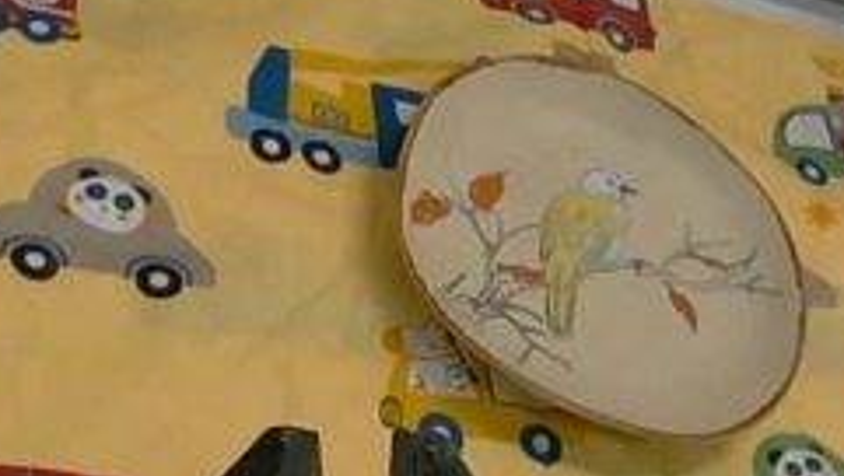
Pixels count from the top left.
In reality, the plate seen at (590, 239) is 191mm wide.
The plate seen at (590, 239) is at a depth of 604mm.
